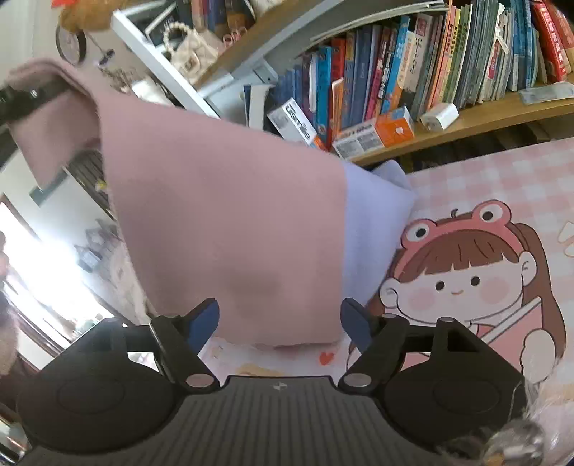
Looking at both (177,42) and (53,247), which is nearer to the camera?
(177,42)

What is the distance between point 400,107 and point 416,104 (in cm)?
3.2

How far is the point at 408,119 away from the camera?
364 millimetres

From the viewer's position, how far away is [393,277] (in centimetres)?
25.6

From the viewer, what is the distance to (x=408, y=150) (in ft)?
1.229

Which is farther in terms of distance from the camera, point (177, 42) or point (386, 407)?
point (177, 42)

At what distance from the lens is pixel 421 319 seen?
0.655 feet

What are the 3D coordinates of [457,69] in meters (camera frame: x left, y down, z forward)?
(-0.280, -0.266, 0.287)

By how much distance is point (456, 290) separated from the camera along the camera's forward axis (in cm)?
19.6

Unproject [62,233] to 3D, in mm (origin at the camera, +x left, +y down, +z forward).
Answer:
(1919, -53, 1806)

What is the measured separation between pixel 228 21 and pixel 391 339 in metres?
0.548

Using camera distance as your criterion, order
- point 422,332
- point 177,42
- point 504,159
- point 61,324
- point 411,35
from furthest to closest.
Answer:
1. point 61,324
2. point 177,42
3. point 411,35
4. point 504,159
5. point 422,332

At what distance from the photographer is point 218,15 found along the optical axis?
0.373 metres

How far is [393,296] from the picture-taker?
237 millimetres

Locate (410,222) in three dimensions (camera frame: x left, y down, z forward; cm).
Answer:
(-16.0, -2.0, 29.8)

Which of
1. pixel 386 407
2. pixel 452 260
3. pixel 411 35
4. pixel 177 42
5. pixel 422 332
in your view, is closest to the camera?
pixel 386 407

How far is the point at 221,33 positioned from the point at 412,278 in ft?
1.720

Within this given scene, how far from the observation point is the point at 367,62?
0.357 meters

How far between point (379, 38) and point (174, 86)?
1.283 ft

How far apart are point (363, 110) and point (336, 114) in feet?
0.172

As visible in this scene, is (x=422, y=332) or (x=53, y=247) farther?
(x=53, y=247)

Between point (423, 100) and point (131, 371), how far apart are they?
49.3 centimetres

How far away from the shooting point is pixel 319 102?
0.454 meters
